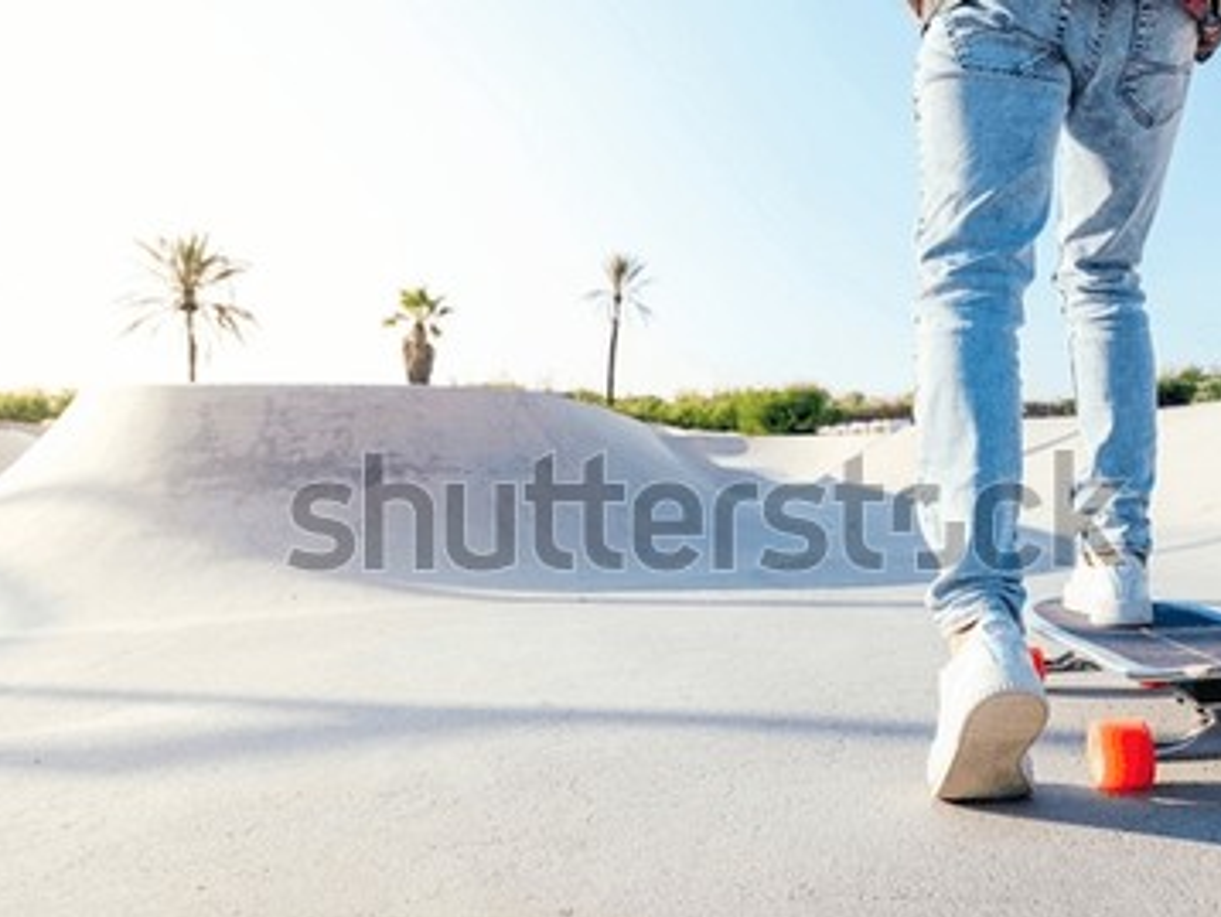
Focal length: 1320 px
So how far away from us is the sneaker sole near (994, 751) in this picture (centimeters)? Roughly 128.5 centimeters from the viewpoint.
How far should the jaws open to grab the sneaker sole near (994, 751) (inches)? 3.4 inches or so.
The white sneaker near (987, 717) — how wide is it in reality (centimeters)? Maybe 9.9 centimeters.
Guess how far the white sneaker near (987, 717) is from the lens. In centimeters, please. The depth is 123.8 centimeters.
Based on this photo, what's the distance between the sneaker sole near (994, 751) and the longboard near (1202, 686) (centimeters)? They're about 28.2 centimeters apart.
